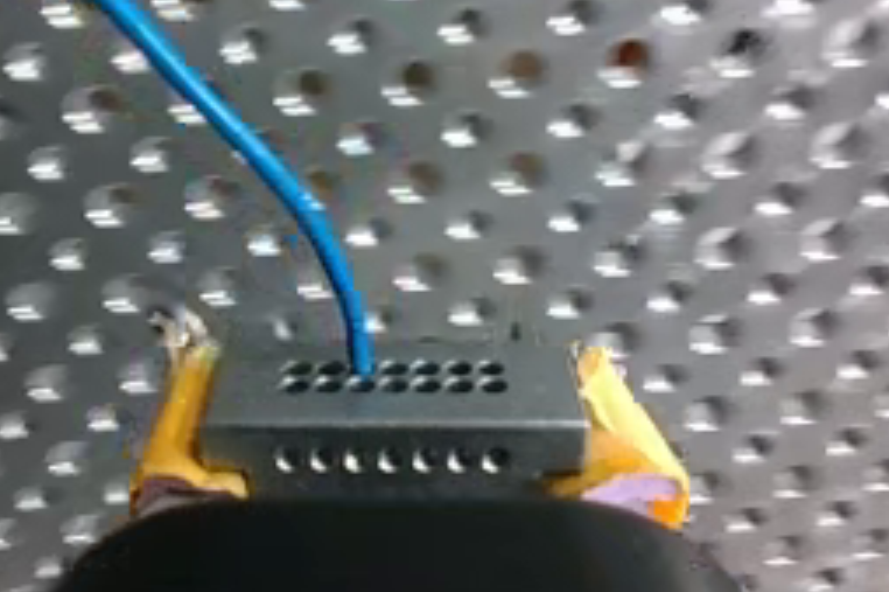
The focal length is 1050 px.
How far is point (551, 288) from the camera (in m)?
0.216
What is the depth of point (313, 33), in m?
0.193
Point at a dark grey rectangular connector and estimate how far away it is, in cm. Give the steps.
Pixel: (463, 425)
Endpoints: (208, 418), (582, 418)
Span in the image = 582 - 208 = 374 px
Physical span ≈ 4.1 cm
Distance = focal length * physical span / span in the image = 1050 * 4.1 / 374 = 11.5 cm
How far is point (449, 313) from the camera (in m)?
0.219
